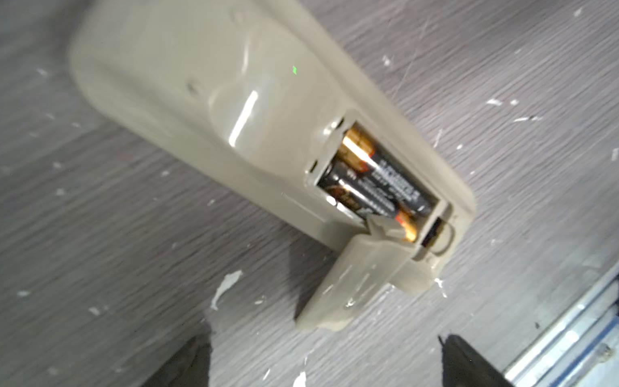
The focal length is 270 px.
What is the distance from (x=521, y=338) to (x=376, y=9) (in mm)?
219

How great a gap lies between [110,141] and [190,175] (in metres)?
0.021

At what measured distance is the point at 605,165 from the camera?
16.6cm

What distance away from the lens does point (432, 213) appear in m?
0.097

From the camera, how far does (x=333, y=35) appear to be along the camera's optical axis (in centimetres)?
9.0

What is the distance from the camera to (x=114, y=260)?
0.085 metres

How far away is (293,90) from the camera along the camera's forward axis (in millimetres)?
69

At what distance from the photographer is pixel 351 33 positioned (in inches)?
3.62

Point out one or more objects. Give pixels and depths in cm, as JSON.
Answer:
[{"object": "remote control", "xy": [220, 92], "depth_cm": 6.4}, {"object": "pale battery cover", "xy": [358, 281], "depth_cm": 9.5}]

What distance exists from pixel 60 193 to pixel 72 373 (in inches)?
2.15

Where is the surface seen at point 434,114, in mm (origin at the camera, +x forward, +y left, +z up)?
(112, -53, 31)

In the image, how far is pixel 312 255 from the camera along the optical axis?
0.108m

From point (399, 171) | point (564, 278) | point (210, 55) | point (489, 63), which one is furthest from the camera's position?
point (564, 278)

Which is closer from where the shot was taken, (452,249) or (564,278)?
(452,249)

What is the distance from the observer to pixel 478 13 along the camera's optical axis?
0.107 metres

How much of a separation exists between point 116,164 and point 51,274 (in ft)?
0.114

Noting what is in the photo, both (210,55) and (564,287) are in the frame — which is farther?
(564,287)

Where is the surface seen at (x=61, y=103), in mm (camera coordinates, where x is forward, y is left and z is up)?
(72, 62, 21)
